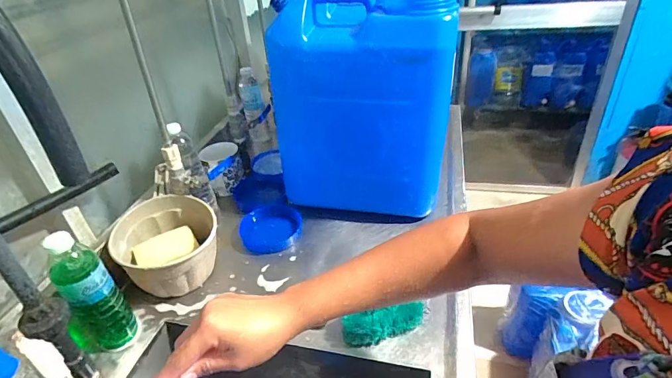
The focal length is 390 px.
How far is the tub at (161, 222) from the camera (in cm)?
68.8
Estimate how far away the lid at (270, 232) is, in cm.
81.4
